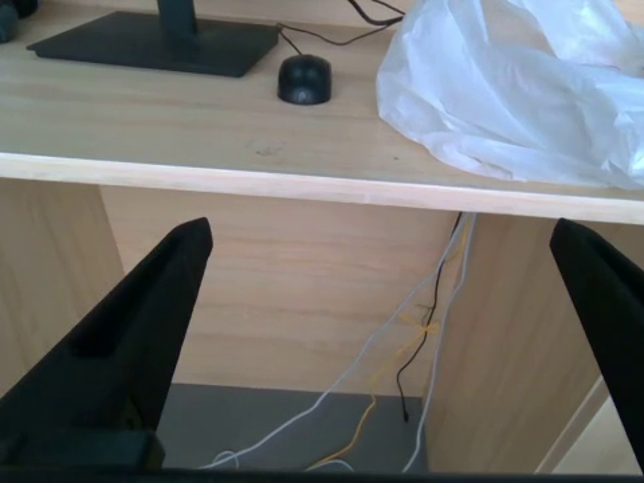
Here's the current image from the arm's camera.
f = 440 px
The spot at <228, 22> or the spot at <337, 86>, farther from camera?
Answer: spot at <228, 22>
Which is farther out, the spot at <109, 63> or the spot at <518, 85>?
Answer: spot at <109, 63>
How much distance separates the camera from the spot at <497, 54> (centimetres)?
Answer: 28.4
